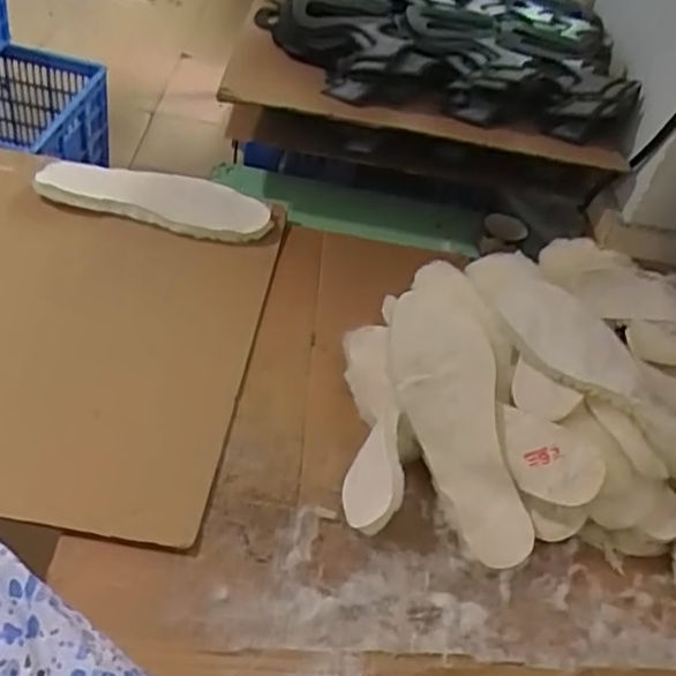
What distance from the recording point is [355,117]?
35.26 inches

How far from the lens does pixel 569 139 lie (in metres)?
0.94

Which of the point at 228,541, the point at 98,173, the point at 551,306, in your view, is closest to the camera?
the point at 228,541

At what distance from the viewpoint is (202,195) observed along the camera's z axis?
867mm

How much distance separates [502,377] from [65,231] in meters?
0.56

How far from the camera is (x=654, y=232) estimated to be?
90.6cm

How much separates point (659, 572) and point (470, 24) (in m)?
0.68

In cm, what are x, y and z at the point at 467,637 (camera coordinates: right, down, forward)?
(10.0, 23.2, 55.3)

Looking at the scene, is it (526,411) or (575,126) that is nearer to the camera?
(526,411)

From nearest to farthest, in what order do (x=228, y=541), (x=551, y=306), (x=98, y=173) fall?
(x=228, y=541), (x=551, y=306), (x=98, y=173)

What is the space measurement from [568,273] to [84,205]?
0.61 meters

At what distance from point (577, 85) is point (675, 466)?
536mm

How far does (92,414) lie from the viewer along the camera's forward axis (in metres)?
1.03

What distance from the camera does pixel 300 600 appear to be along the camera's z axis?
564mm

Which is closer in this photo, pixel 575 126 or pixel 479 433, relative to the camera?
pixel 479 433

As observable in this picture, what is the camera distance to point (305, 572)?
583 mm

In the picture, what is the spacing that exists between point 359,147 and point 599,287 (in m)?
0.36

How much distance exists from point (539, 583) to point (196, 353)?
54.4 cm

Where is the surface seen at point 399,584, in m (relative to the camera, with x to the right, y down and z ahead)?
(0.050, 0.200, 0.580)

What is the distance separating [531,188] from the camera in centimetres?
95.3

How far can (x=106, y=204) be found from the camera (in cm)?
85.5

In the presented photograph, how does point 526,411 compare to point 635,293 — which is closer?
point 526,411

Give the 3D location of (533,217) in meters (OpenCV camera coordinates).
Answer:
(0.269, -0.166, 0.982)
